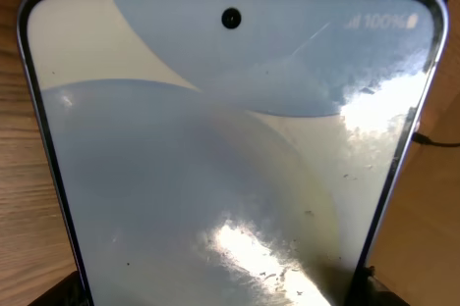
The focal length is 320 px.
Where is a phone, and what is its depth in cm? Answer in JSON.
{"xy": [228, 107], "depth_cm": 6.4}
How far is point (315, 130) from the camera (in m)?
0.07
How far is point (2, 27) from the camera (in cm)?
14.6
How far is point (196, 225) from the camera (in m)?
0.08
